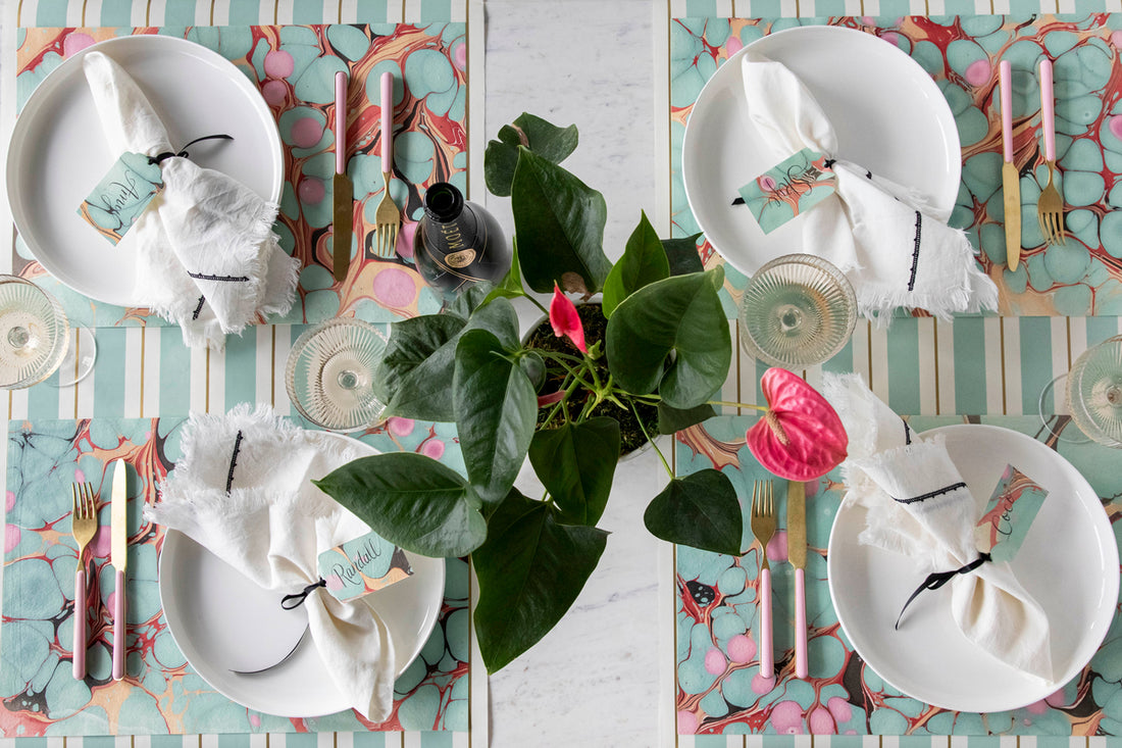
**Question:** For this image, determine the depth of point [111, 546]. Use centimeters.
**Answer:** It's roughly 100.3 cm from the lens.

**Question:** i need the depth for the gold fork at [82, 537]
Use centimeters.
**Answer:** Somewhere near 100.3 cm.

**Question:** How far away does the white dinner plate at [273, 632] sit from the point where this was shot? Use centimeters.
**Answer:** Somewhere near 97.4 cm.

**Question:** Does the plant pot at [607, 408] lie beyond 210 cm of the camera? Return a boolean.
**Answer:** false

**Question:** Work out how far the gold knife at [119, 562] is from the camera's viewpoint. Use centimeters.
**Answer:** About 99.4 cm from the camera.

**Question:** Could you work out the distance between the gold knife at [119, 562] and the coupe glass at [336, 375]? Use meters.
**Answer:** That's roughly 0.283 m.

